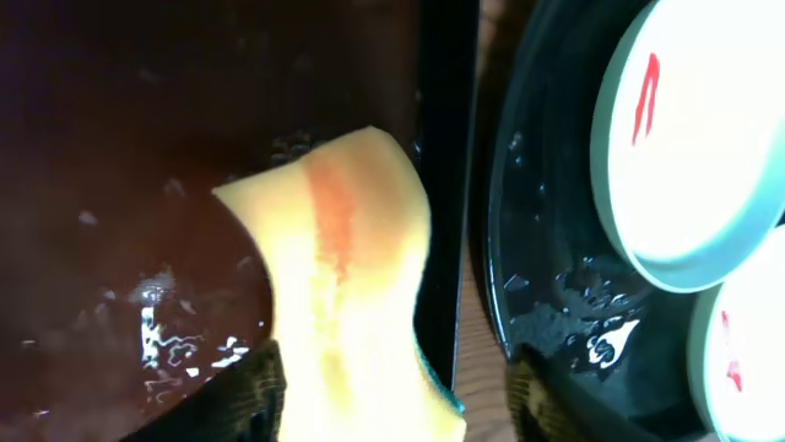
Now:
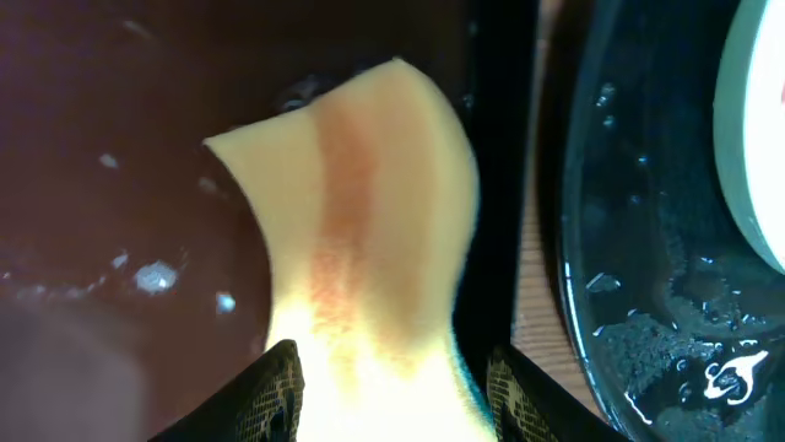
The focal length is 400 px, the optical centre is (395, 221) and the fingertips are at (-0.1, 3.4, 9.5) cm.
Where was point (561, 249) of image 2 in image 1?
[487, 263]
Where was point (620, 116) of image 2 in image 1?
[526, 155]
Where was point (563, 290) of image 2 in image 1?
[489, 292]
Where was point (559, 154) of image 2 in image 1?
[486, 192]
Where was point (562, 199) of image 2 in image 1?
[487, 225]
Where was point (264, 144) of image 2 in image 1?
[263, 191]
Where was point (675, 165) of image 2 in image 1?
[564, 192]
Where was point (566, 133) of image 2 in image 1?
[489, 174]
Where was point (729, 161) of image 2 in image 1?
[599, 188]
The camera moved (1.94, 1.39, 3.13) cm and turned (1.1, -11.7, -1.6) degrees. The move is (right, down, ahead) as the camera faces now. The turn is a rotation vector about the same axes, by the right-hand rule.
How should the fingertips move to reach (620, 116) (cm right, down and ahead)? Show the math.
In image 1: (526, 155)
Lens distortion: small
Corrected for the turn = (526, 155) rotated by (-1.1, 11.7, 1.6) degrees = (626, 162)
Disparity in y = 162 - 116 = 46 px
Pixels from centre = 162 - 221 = -59 px
Depth = (focal length · move down - pixels from centre · move ahead) / disparity = (400 · 1.39 - (-59) · 3.13) / 46 = (556 - (-184.67)) / 46 = 740.67 / 46 = 16.1 cm
Right of the camera = (x - centre x) · depth / focal length = (620 - 395) · 16.1 / 400 = 9.1 cm
Down from the camera = (y - centre y) · depth / focal length = (116 - 221) · 16.1 / 400 = -4.2 cm
From the fingertips = (right, down, depth) - fingertips = (9.1, -4.2, 16.1) - (-0.1, 3.4, 9.5) = (9.2, -7.6, 6.6) cm
Would the fingertips close on that exact spot? no
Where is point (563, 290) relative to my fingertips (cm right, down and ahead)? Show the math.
In image 1: (489, 292)
Lens distortion: small
Corrected for the turn = (489, 292) rotated by (-1.1, 11.7, 1.6) degrees = (579, 309)
Disparity in y = 309 - 290 = 19 px
Pixels from centre = 309 - 221 = 88 px
Depth = (focal length · move down - pixels from centre · move ahead) / disparity = (400 · 1.39 - 88 · 3.13) / 19 = (556 - 275.44) / 19 = 280.56 / 19 = 14.8 cm
Right of the camera = (x - centre x) · depth / focal length = (563 - 395) · 14.8 / 400 = 6.2 cm
Down from the camera = (y - centre y) · depth / focal length = (290 - 221) · 14.8 / 400 = 2.6 cm
From the fingertips = (right, down, depth) - fingertips = (6.2, 2.6, 14.8) - (-0.1, 3.4, 9.5) = (6.3, -0.8, 5.3) cm
Would the fingertips close on that exact spot? no
